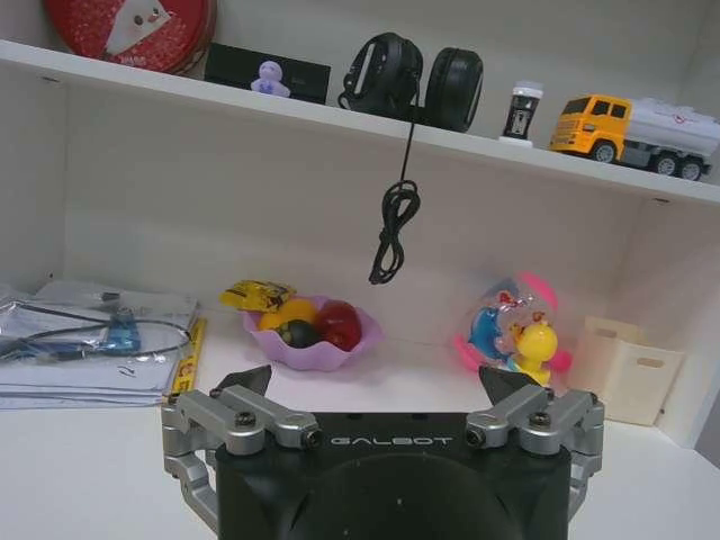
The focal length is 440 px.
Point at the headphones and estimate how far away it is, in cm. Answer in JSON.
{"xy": [380, 83], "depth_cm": 46.7}
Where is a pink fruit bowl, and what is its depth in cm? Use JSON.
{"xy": [323, 357], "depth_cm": 56.5}
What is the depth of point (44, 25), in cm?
57.6
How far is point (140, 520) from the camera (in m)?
0.322
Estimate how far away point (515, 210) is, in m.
0.721
